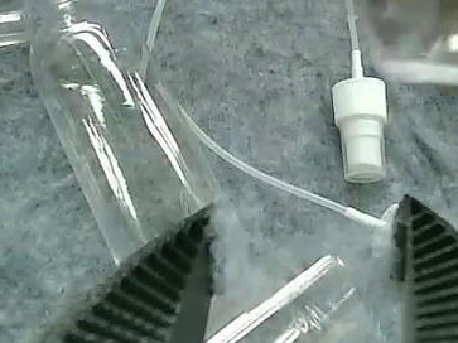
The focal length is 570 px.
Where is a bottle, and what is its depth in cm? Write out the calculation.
Position in the image: (145, 177)
Opposite edges: (58, 133), (159, 84)
Size in the image = sqrt((159 - 58)^2 + (133 - 84)^2) = 112 px
True size ≈ 4.4 cm
Depth = focal length * true size / size in the image = 570 * 4.4 / 112 = 22.4 cm
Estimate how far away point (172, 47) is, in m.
0.243
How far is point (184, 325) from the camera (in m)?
0.101
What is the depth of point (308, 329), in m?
0.211
